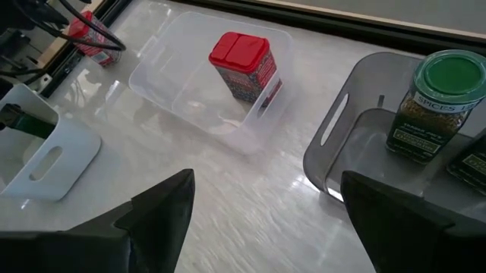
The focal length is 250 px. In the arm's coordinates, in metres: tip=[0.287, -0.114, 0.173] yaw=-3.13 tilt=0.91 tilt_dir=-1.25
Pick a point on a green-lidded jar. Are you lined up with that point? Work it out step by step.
Green-lidded jar: pixel (446, 93)
Going straight down, the gripper lands at: (317, 230)
Gap right in the image ≈ 0.104 m
Gap up in the image ≈ 0.066 m
Image right, in the arm's axes = (cos(yaw), sin(yaw)) = (cos(-3.13), sin(-3.13)) = (-1.000, -0.012)
Image up, in the arm's axes = (-sin(yaw), cos(yaw)) = (0.012, -1.000)
Move = gap right × image right + gap up × image up = 0.104 × (-1.000, -0.012) + 0.066 × (0.012, -1.000) = (-0.103, -0.067) m
New position = tip + move = (0.287, -0.114) + (-0.103, -0.067) = (0.184, -0.181) m
Length of the move = √((-0.103)² + (-0.067)²) = 0.123 m
Lined up (within 0.02 m)? 0.123 ≥ 0.02, so no
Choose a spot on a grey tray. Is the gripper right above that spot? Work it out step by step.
Grey tray: pixel (348, 149)
Going straight down, the gripper lands at: (317, 230)
Gap right in the image ≈ 0.044 m
Gap up in the image ≈ 0.085 m
Image right, in the arm's axes = (cos(yaw), sin(yaw)) = (cos(-3.13), sin(-3.13)) = (-1.000, -0.012)
Image up, in the arm's axes = (-sin(yaw), cos(yaw)) = (0.012, -1.000)
Move = gap right × image right + gap up × image up = 0.044 × (-1.000, -0.012) + 0.085 × (0.012, -1.000) = (-0.043, -0.086) m
New position = tip + move = (0.287, -0.114) + (-0.043, -0.086) = (0.244, -0.200) m
Length of the move = √((-0.043)² + (-0.086)²) = 0.096 m
Lined up (within 0.02 m)? 0.096 ≥ 0.02, so no
